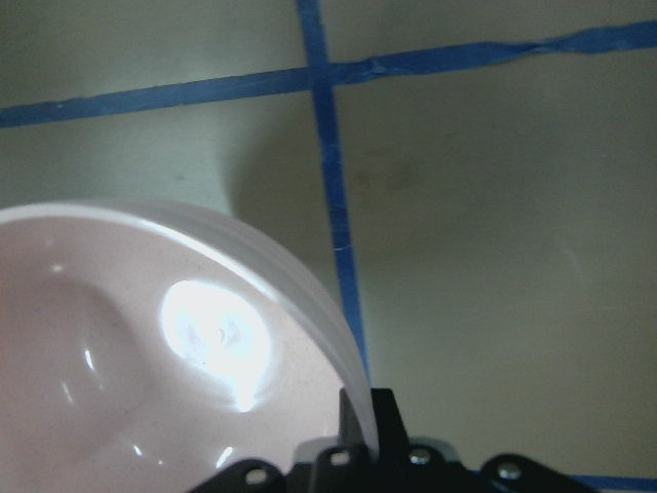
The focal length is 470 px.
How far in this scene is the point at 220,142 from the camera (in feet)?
0.757

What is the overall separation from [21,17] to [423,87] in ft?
0.634

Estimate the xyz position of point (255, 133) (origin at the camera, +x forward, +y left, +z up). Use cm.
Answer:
(22.6, 3.8, 5.3)

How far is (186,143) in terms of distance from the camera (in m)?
0.234

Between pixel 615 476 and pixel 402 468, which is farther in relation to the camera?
pixel 615 476

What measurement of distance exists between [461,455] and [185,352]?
0.176m

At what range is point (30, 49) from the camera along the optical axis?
0.754 feet

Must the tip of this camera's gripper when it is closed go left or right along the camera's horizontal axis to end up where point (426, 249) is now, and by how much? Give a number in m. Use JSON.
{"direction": "right", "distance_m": 0.034}

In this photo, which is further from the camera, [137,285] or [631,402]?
[631,402]

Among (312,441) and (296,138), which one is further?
(296,138)

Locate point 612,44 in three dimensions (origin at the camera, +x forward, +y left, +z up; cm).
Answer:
(18.5, -10.9, 7.8)

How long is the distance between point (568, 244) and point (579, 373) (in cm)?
7.3

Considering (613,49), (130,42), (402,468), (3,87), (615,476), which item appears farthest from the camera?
(615,476)

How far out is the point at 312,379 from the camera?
7.66 inches

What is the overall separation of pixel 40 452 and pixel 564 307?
23.5 cm

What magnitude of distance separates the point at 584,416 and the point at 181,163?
9.86 inches

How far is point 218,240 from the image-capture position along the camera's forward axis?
0.426 feet

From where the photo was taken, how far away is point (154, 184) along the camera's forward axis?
9.71 inches

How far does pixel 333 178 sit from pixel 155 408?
13.2 centimetres

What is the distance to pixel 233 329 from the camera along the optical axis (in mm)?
207

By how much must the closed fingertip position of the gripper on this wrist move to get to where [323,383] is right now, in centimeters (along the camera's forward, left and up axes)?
(3.0, 1.5, 0.4)

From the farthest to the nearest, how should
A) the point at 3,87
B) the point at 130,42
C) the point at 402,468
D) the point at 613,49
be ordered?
the point at 3,87 → the point at 130,42 → the point at 613,49 → the point at 402,468

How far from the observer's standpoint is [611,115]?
0.640ft

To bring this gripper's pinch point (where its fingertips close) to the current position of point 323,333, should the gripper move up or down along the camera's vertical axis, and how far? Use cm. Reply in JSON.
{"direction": "up", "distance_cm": 3.6}

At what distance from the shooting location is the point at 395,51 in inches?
7.89

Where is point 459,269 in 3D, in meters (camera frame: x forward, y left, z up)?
(0.234, -0.062, -0.013)

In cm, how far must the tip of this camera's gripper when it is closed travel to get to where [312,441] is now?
4.7
